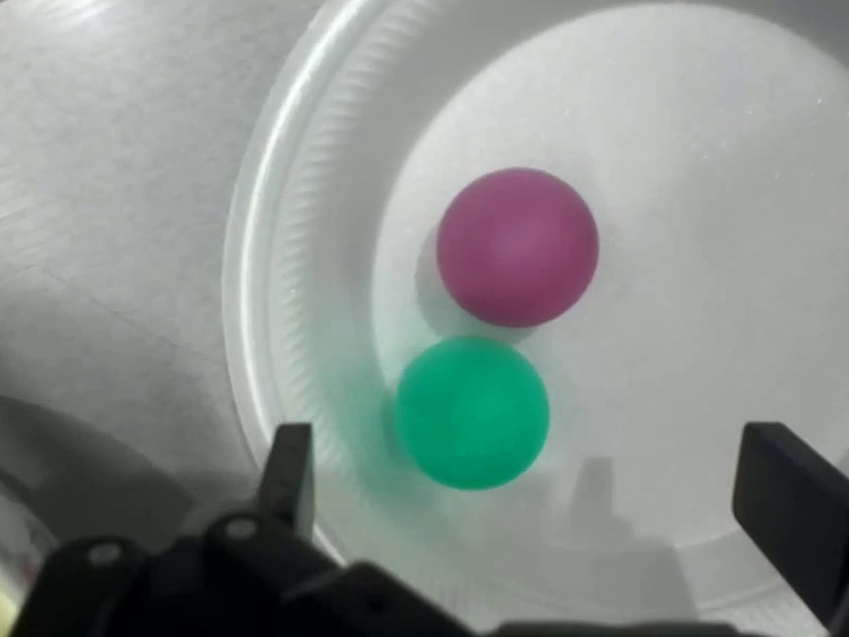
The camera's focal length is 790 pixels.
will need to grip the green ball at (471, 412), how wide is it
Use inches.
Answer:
My estimate is 1.6 inches.
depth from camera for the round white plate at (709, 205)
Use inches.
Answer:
Estimated at 8.6 inches.
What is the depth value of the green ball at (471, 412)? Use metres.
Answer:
I'd estimate 0.200 metres.
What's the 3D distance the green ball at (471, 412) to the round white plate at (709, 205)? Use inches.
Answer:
Close to 3.6 inches.
